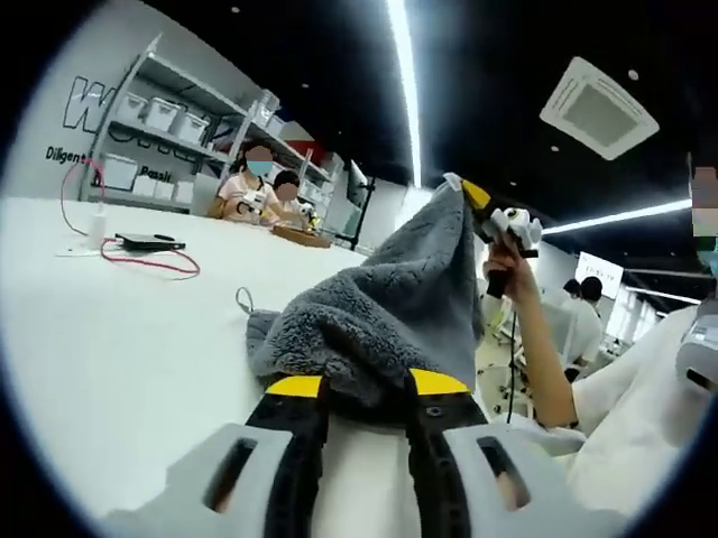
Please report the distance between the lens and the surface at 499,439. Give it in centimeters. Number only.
4.8
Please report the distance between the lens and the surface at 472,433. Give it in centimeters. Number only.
5.4
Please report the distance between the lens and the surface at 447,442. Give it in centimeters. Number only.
5.3
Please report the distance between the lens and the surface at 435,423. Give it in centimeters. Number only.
6.3
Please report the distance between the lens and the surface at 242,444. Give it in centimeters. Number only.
4.9
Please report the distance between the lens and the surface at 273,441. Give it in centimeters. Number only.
5.2
